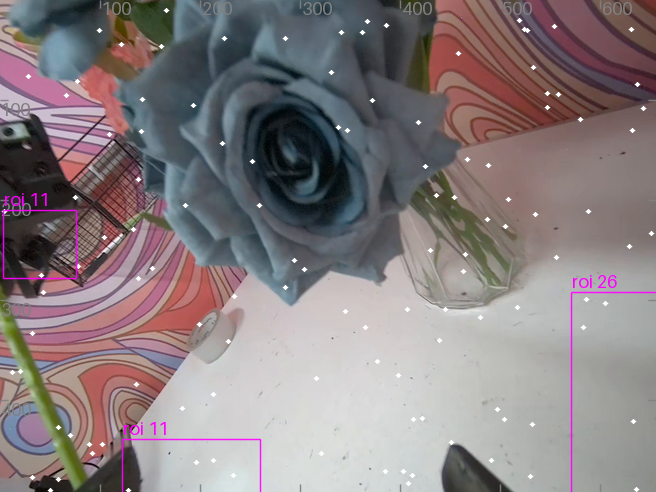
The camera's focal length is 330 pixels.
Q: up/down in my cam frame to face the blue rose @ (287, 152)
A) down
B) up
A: B
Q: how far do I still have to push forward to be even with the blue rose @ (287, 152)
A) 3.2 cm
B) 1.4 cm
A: A
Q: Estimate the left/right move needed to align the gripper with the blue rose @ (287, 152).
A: 0.3 cm to the left.
